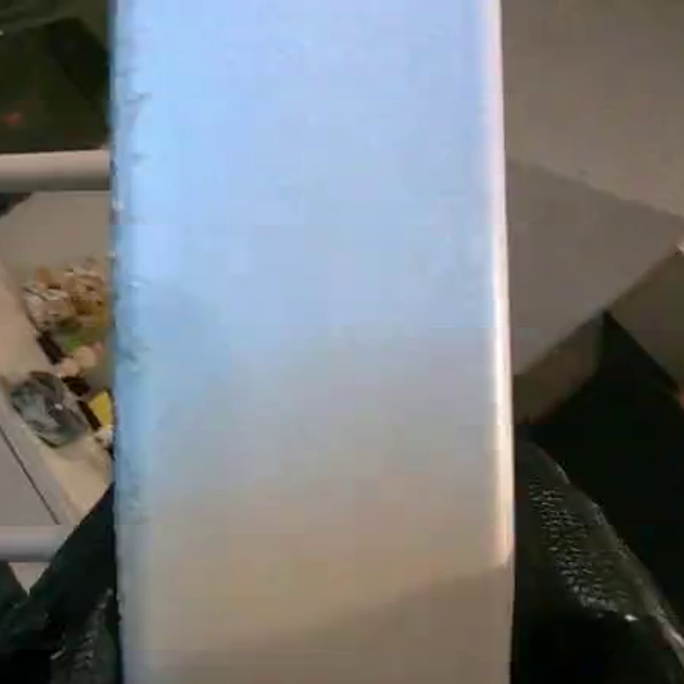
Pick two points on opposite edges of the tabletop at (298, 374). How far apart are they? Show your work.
True size ≈ 4.4 cm
Endpoints: (116, 376), (509, 372)
Size in the image = √((509 - 116)² + (376 - 372)²) = 393 px
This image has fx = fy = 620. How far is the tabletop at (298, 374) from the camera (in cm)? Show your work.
Depth = focal length × true size / size in the image = 620 × 4.4 / 393 = 6.9 cm
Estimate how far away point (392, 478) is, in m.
0.068
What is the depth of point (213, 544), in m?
0.067
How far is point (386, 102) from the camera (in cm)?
6.6
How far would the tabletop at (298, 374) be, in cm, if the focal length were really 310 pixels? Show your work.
Depth = focal length × true size / size in the image = 310 × 4.4 / 393 = 3.5 cm
